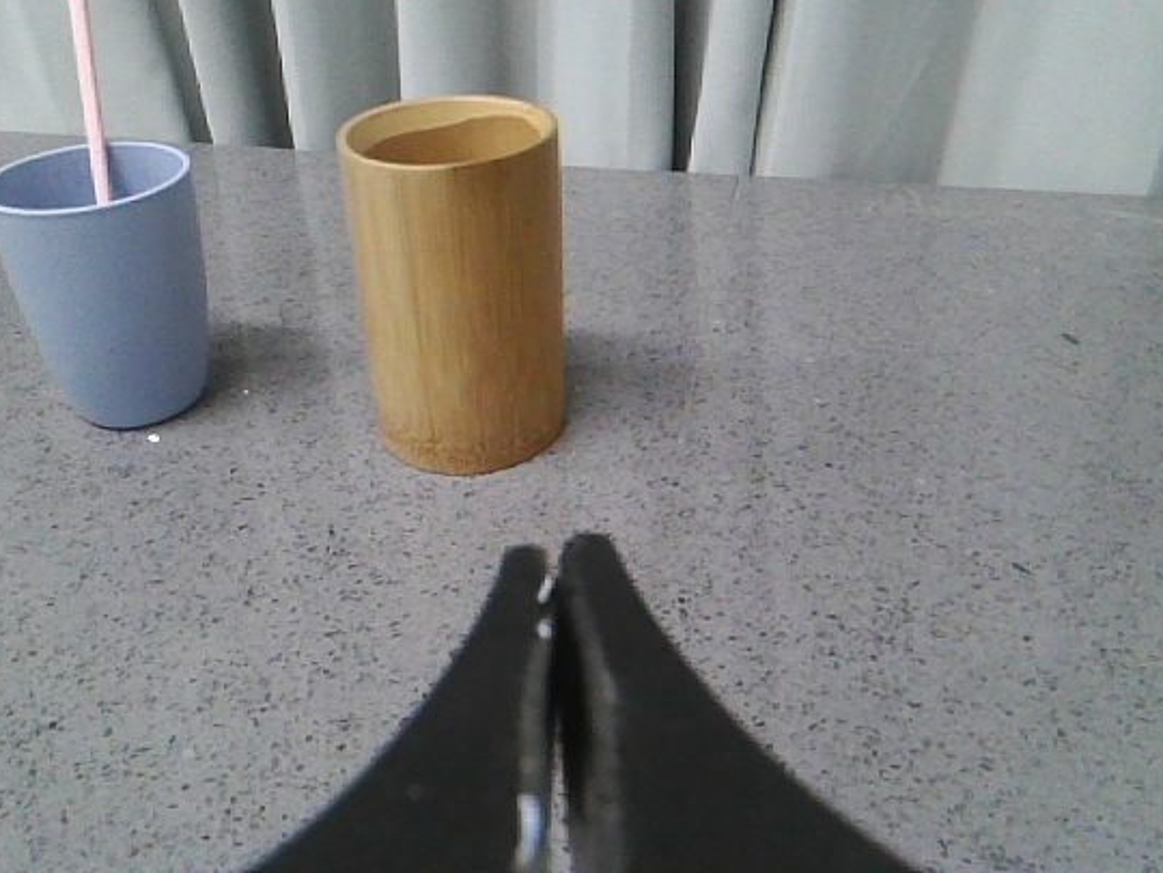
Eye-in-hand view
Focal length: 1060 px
- Measuring how far the cup is from the bamboo cylinder located at (455, 283), with the tape's end hooked on the bamboo cylinder located at (455, 283), which way does the tape run across the photo: right or left?
= left
- If the cup and the bamboo cylinder located at (455, 283) swapped places, which one would move rightward in the picture, the bamboo cylinder located at (455, 283) or the cup?
= the cup
